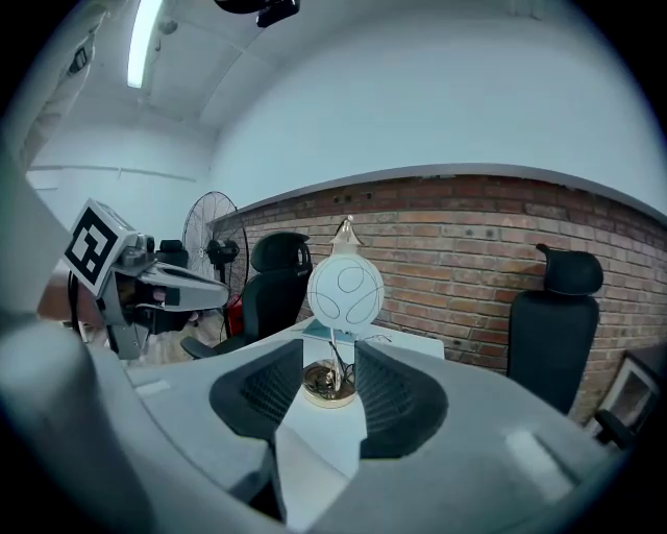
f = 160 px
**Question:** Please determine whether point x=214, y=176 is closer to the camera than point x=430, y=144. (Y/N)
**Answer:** N

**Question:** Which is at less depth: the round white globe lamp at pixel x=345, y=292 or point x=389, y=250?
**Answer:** The round white globe lamp at pixel x=345, y=292 is nearer.

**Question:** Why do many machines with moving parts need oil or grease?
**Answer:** Oil or grease cuts friction between moving parts, so they wear less and run cooler.

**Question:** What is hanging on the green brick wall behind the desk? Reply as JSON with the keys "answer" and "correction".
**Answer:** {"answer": null, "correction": "The brick wall is reddish-brown, not green, and nothing is seen hanging on its bricks."}

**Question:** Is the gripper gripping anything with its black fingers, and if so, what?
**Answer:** No, nothing clearly gripped

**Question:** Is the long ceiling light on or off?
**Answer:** On

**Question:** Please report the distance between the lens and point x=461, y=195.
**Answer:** About 50.8 cm from the camera.

